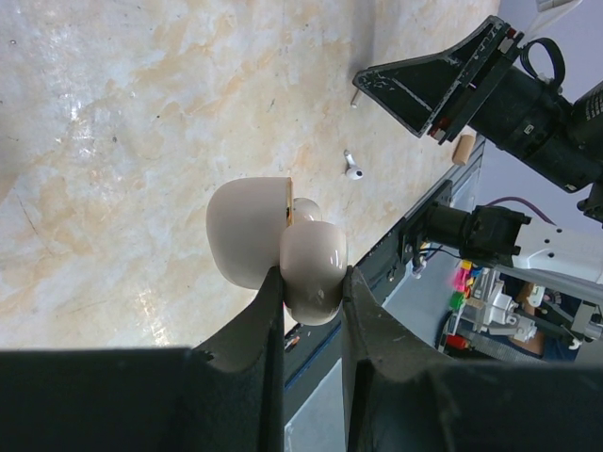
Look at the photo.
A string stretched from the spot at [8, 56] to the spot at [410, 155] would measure 46.3 cm.
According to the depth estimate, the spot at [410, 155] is 54.5 cm from the camera.
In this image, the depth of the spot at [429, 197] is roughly 66.0 cm.
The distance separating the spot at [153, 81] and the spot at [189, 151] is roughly 4.6 cm.
